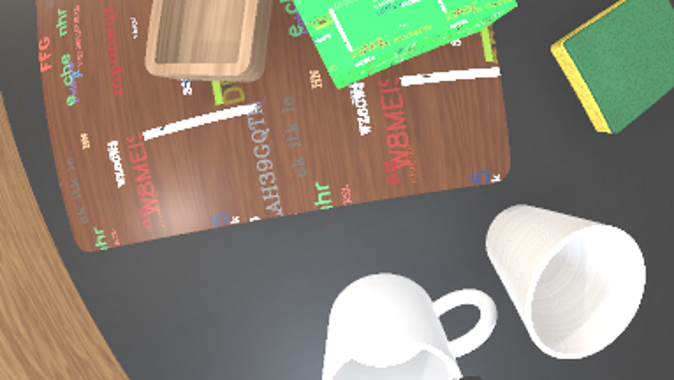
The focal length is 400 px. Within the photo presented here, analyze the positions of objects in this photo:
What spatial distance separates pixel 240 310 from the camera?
11.63 inches

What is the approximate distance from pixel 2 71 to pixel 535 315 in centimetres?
46.9

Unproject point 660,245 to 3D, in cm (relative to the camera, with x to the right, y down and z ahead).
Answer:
(28.2, 3.9, 27.0)

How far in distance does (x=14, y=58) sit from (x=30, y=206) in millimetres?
399

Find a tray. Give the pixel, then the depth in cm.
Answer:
(213,2), 25.4 cm

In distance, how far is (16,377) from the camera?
0.40 metres

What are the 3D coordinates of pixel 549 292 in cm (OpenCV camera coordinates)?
(14.4, 6.7, 24.0)

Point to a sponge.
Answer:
(627, 58)

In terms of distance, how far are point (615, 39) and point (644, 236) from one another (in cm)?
16.6

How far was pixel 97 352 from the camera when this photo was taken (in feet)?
1.90

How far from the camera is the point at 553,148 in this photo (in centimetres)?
26.4

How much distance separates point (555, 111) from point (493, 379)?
0.731 feet

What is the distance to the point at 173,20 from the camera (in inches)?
9.49

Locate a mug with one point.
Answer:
[395, 377]

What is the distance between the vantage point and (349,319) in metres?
0.23

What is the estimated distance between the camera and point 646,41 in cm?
22.0

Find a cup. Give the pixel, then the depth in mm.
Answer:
(572, 282), 232 mm

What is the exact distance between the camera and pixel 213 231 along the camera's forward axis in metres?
0.29
